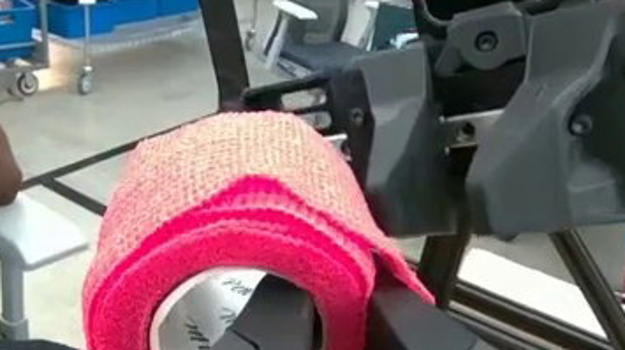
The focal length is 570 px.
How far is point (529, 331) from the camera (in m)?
0.597
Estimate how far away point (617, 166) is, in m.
0.143
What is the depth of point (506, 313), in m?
0.610
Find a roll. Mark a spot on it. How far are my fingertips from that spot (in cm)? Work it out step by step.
Where the fingertips would meet: at (338, 285), depth ~ 10.9 cm
Roll: at (227, 248), depth ~ 8.9 cm
Ahead = object depth - fingertip depth = 8.9 - 10.9 = -2.0 cm
Right of the fingertips ~ -1.9 cm
Down from the fingertips ~ -0.9 cm
Total distance = sqrt(ahead**2 + right**2 + down**2) = sqrt((-2.0)**2 + (-1.9)**2 + (-0.9)**2) = 2.9 cm
